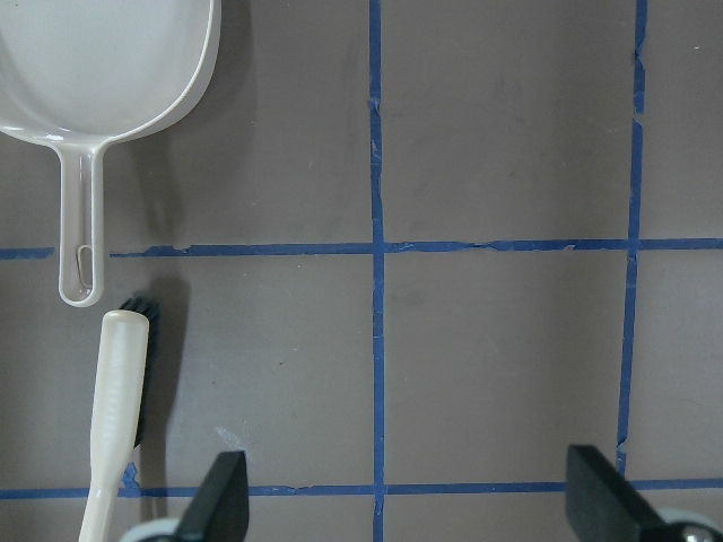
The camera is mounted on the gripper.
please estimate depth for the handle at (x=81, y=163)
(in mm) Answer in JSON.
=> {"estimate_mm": 410}
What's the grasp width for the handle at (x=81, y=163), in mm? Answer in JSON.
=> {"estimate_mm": 32}
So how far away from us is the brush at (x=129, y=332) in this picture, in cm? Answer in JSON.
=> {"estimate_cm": 44.3}
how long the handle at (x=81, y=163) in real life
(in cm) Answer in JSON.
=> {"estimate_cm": 12.4}
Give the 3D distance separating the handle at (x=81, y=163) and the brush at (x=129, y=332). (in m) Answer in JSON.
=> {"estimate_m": 0.142}
